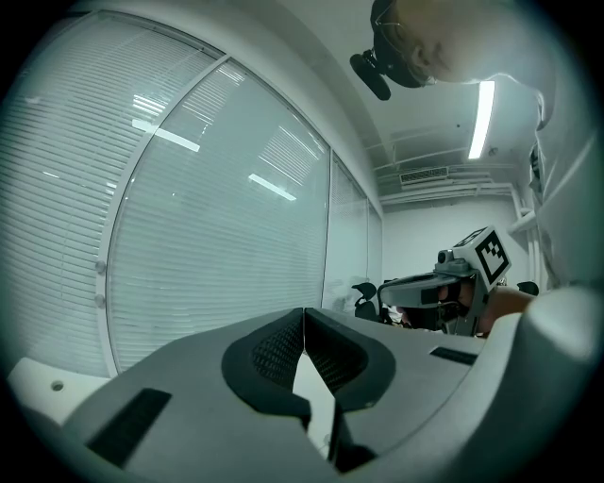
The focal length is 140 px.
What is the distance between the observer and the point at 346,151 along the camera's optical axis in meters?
1.488

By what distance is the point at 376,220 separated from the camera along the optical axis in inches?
91.32

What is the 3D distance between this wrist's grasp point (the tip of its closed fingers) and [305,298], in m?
0.810

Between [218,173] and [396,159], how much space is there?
9.611ft

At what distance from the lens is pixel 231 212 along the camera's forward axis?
54.4cm

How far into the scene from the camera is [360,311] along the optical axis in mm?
999

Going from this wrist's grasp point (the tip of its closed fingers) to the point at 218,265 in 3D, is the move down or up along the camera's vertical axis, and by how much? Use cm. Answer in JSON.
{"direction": "down", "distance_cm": 4.2}

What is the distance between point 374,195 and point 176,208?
102.46 inches

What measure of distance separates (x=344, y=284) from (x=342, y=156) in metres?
1.319

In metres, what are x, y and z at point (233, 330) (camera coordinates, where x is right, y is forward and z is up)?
(-0.038, 0.066, -0.049)

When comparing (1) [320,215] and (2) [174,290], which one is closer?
(2) [174,290]

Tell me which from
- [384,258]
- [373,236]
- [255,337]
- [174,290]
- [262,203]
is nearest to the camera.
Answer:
[255,337]

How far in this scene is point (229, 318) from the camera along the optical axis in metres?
0.509

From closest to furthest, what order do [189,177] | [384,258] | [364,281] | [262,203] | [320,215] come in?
[189,177], [262,203], [320,215], [364,281], [384,258]

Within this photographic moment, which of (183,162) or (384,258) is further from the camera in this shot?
(384,258)

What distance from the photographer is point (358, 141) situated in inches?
74.35

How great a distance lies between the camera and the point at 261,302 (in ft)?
2.069

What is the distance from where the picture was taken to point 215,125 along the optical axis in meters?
0.467

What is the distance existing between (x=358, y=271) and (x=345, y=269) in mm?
333

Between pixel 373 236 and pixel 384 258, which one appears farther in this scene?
pixel 384 258

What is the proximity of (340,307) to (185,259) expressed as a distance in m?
1.205

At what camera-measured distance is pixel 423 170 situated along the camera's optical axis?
1982 mm

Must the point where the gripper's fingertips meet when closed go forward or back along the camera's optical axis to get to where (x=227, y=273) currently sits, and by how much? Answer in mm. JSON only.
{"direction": "forward", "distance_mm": 412}

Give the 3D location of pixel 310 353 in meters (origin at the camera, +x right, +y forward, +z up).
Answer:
(0.006, 0.094, -0.088)

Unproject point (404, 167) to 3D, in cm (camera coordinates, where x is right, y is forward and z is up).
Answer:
(197.4, 225.5, 142.6)

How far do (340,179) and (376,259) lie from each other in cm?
151.8

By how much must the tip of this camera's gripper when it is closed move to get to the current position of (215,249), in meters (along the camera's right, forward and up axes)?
(-0.337, 0.382, 0.020)
